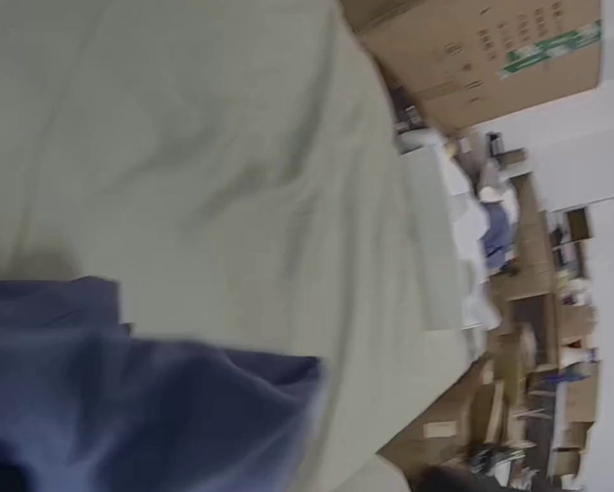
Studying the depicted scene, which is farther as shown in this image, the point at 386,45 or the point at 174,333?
the point at 386,45

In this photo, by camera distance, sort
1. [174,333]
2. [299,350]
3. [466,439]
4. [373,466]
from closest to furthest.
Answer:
[174,333], [299,350], [373,466], [466,439]

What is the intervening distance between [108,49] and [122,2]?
0.185ft

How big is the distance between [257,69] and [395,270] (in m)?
0.279

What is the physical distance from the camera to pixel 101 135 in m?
0.176

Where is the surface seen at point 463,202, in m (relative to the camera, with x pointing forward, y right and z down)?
(0.534, 0.241, -0.070)

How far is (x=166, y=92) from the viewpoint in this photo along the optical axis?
221 millimetres

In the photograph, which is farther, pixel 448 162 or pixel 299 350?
pixel 448 162

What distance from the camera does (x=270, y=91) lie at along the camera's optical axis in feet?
1.042

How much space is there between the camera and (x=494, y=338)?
1389mm

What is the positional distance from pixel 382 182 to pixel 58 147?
0.393m

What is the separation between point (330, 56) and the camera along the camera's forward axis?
0.450 m

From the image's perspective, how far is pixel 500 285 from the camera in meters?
1.343

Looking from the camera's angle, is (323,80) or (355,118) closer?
(323,80)

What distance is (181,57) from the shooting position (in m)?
0.240

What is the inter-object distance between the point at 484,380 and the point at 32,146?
1.459m

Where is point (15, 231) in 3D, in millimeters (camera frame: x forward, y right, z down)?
(128, -130, -11)

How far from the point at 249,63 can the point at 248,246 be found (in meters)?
0.176

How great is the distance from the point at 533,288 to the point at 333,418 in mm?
1356

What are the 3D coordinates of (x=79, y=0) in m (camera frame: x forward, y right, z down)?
(0.179, -0.139, -0.175)

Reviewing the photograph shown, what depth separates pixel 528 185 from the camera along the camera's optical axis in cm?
140.0

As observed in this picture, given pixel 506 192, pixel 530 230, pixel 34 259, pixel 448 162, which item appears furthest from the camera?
pixel 530 230

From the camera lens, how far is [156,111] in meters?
0.210
